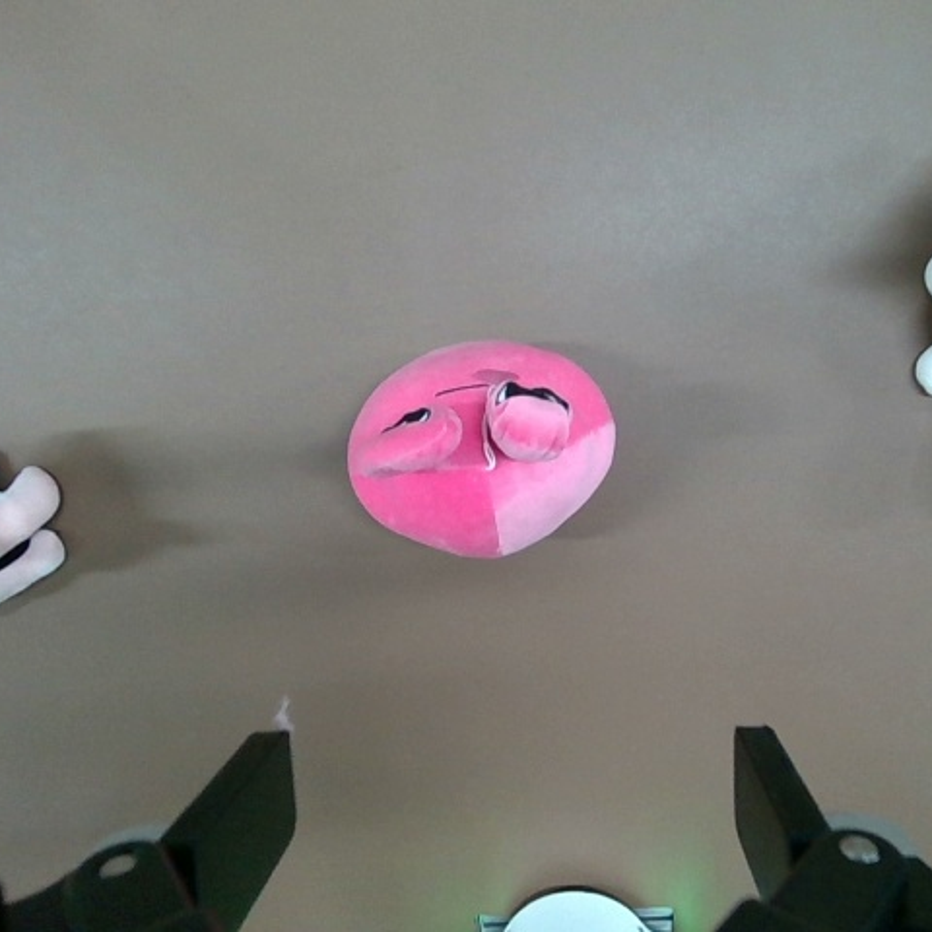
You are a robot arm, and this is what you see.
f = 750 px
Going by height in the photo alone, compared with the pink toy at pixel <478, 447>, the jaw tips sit lower.
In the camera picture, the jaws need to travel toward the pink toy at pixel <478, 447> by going up.
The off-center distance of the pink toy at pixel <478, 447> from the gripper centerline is 0.038 metres left.
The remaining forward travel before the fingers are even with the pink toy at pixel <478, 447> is 0.297 metres.
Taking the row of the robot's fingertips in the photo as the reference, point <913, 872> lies below it.
